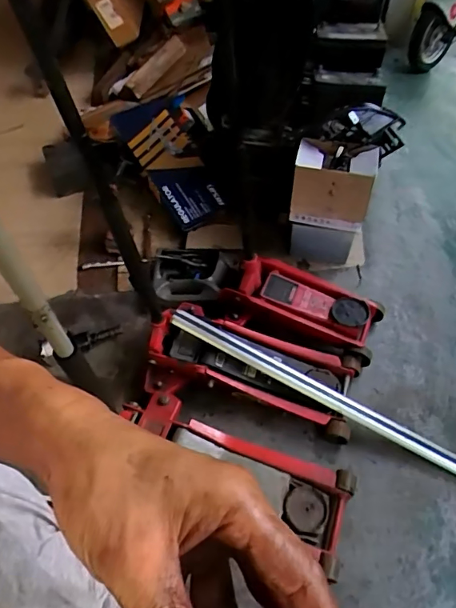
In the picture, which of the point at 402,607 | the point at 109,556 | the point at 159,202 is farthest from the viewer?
the point at 159,202

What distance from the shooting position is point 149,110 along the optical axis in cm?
197.3

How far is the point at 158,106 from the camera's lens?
1921 millimetres

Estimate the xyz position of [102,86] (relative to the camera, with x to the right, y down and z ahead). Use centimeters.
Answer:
(-60.7, -105.3, 223.5)

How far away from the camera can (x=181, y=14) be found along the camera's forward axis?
2132 mm

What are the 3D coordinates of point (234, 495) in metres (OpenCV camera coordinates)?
(0.002, 0.078, 0.188)

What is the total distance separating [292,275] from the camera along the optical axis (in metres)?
1.469

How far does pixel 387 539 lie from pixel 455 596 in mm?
182

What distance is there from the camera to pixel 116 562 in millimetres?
172

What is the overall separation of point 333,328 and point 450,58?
1590mm

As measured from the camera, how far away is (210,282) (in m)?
1.541

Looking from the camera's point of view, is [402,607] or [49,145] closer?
[402,607]

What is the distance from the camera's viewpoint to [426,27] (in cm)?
190.5

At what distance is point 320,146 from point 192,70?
0.875 meters

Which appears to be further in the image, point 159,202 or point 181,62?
point 181,62

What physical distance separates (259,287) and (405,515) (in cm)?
74.5

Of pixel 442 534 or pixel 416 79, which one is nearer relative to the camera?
pixel 442 534

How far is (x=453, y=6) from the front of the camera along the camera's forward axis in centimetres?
191.3

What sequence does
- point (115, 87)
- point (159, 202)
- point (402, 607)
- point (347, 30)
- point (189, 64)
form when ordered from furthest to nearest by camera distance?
1. point (115, 87)
2. point (189, 64)
3. point (159, 202)
4. point (347, 30)
5. point (402, 607)

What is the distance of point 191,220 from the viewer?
1.732m

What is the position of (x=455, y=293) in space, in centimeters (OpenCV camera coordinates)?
(76.0, -3.6, 154.0)

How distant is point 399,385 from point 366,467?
0.920ft

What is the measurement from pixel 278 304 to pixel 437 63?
1.587 metres
